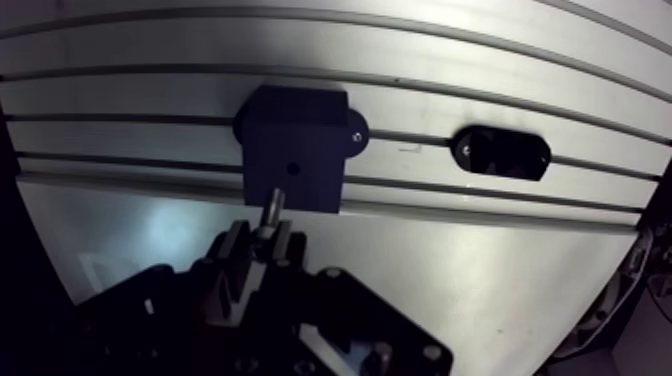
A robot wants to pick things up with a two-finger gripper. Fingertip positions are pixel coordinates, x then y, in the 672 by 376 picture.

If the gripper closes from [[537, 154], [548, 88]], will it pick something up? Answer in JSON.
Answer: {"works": false, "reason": "finger_hits_object"}

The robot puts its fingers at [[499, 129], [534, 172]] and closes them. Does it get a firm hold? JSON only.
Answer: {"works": false, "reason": "slips"}

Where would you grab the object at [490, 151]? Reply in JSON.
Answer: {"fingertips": [[514, 180], [521, 120]]}

